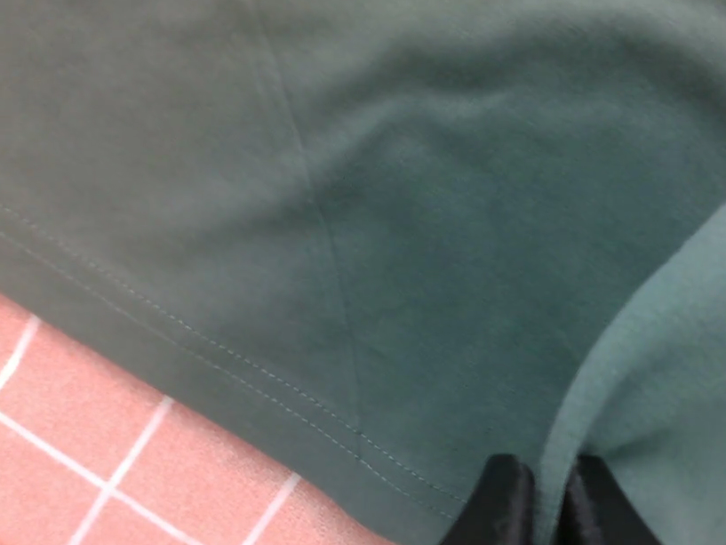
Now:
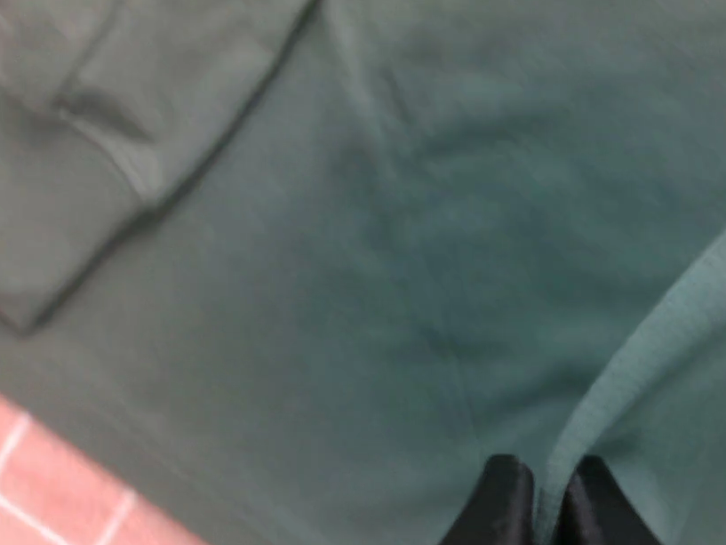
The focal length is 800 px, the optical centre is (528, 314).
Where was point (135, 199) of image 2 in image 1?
out of view
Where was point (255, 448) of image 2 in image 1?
[36, 174]
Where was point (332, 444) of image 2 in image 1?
[131, 166]
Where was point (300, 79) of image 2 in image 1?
out of view
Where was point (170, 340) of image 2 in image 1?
out of view
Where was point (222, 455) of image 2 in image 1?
out of view
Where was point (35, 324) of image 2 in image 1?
out of view
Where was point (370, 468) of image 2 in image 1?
[180, 196]
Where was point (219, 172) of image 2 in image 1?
out of view
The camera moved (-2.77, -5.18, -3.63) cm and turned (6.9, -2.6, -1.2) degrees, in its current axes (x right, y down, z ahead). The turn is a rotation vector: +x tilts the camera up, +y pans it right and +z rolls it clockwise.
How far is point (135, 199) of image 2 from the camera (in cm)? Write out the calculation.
In image 1: out of view, so can't triangulate
Depth by eye ≈ 22.3 cm
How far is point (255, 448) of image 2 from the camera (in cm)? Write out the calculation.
In image 1: (36, 174)
Lens distortion: small
Without the rotation = (36, 174) rotated by (-6.9, 2.6, 1.2) degrees = (93, 265)
Disparity in y = 265 - 448 = -183 px
Pixels from centre = 265 - 314 = -49 px
Depth = (focal length * move down - pixels from centre * move ahead) / disparity = (800 * (-5.18) - (-49) * (-3.63)) / (-183) = (-4144 - 177.87) / (-183) = -4321.87 / (-183) = 23.6 cm
